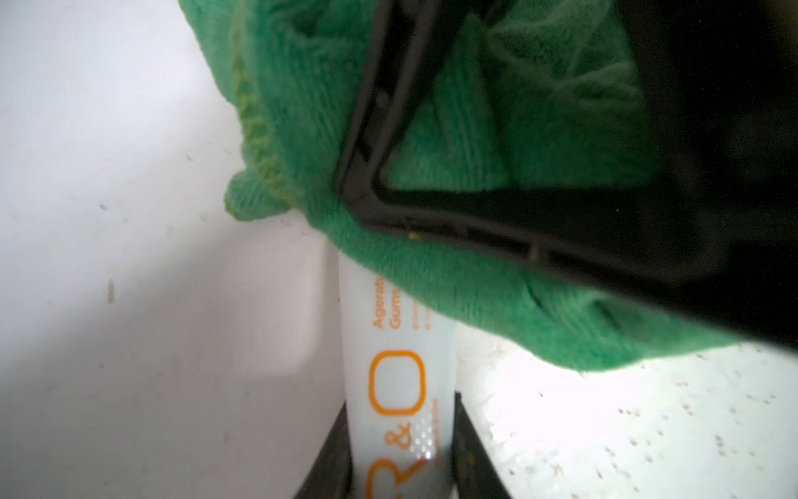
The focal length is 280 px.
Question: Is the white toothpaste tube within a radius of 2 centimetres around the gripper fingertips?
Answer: no

